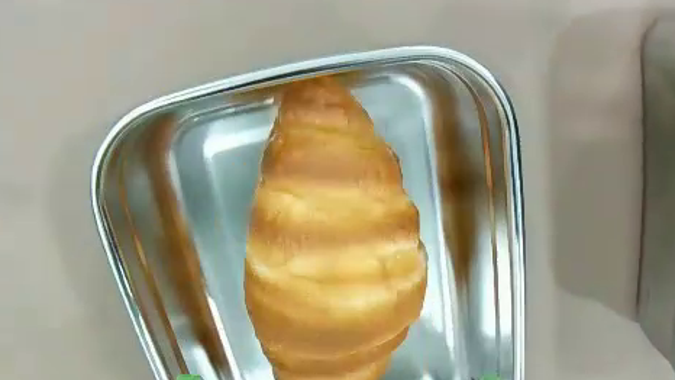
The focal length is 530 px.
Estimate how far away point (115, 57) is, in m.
0.179
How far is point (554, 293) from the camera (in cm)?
23.9
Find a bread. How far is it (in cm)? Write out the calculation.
Location: (333, 253)
Endpoints: (246, 254), (425, 254)
Apparent size = 425 - 246 = 179 px
Physical size ≈ 6.1 cm
Depth = focal length × physical size / apparent size = 530 × 6.1 / 179 = 18.1 cm
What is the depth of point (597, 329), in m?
0.251
